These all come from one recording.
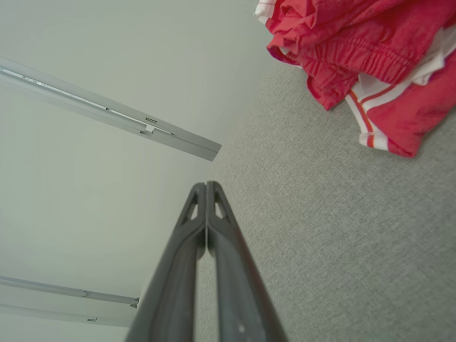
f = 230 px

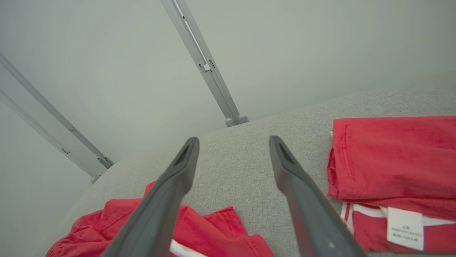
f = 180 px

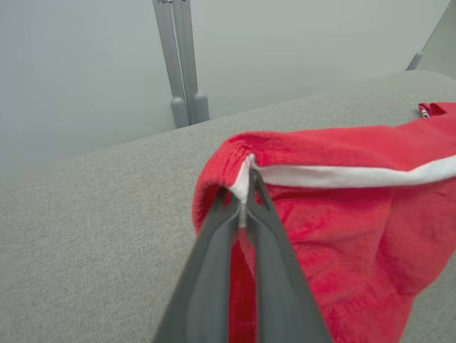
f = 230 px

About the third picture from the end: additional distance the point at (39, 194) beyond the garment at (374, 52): 638 millimeters
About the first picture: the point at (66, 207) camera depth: 838 millimeters
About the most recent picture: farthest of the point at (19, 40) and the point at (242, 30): the point at (242, 30)
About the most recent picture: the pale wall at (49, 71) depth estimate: 475 millimeters
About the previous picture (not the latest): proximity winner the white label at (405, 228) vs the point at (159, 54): the white label at (405, 228)
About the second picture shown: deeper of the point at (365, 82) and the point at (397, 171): the point at (365, 82)
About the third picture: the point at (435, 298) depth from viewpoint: 221 millimeters
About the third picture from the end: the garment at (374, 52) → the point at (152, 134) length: 661 millimeters
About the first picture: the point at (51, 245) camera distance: 940 millimeters
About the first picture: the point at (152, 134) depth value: 721 millimeters
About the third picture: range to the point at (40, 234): 261 millimeters
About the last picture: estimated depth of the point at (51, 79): 486 millimeters
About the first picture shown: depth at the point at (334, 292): 166 millimeters
